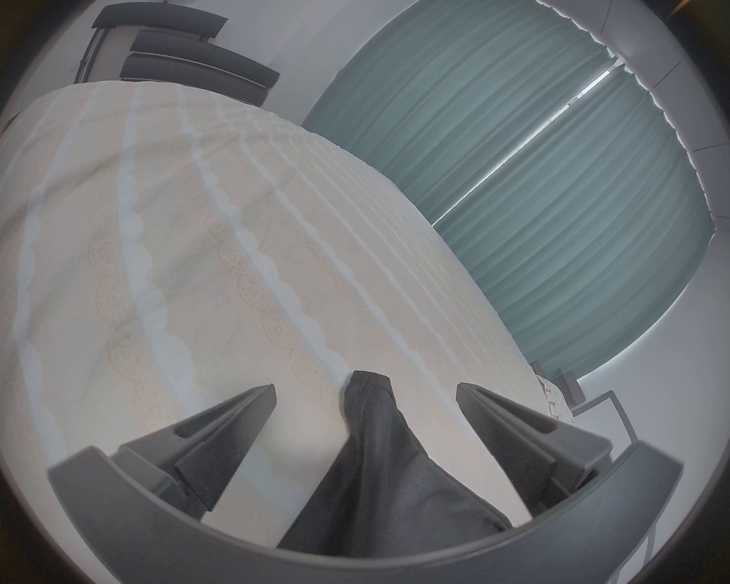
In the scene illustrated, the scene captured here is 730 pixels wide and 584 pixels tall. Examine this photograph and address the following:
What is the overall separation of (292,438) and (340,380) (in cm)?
4.9

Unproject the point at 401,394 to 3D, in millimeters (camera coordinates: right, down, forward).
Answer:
(31, 85, 152)

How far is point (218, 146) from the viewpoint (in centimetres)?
16.6

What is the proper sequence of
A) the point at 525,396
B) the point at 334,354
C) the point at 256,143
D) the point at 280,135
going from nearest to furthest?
the point at 334,354 < the point at 256,143 < the point at 280,135 < the point at 525,396

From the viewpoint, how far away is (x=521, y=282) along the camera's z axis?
1100 millimetres

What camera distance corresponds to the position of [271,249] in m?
0.15

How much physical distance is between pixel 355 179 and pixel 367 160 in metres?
1.17

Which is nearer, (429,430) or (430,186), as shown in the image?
(429,430)

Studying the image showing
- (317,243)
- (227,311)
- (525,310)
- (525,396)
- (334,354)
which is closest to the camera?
(227,311)

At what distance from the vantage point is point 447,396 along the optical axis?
194mm

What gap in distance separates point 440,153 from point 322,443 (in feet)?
5.14

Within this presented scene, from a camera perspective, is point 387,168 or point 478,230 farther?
point 387,168

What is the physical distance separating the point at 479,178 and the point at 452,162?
21.0 cm

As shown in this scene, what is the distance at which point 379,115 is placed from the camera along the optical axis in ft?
4.04

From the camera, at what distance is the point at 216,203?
130 millimetres

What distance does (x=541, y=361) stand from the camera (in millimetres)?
1168

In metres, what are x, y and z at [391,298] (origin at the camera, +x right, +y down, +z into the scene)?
(0.032, 0.007, 0.234)

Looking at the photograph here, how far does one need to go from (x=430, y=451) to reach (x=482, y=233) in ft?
4.41

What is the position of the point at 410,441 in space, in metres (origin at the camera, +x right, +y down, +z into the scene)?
(0.030, 0.096, 0.106)

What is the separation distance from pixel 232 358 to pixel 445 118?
5.522ft

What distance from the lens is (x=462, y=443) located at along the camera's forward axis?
0.16 m

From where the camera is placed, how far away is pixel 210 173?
139mm

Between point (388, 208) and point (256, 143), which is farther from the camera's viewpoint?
point (388, 208)
